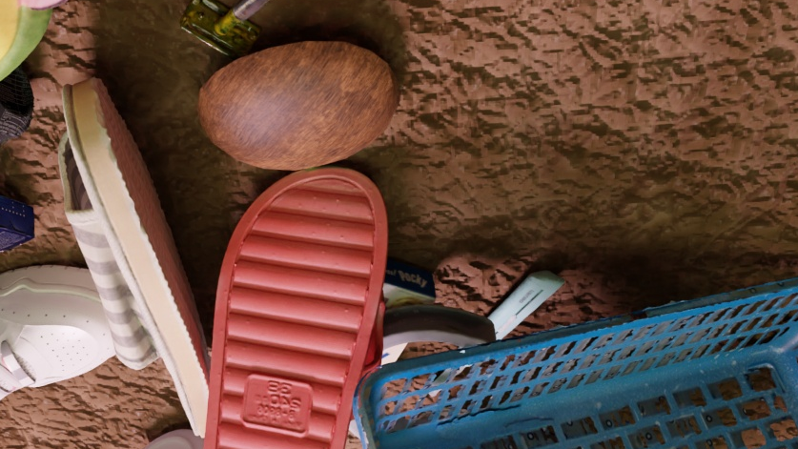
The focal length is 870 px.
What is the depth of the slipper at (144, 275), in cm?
52.9
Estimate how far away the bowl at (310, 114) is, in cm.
48.3
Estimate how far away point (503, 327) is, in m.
0.598
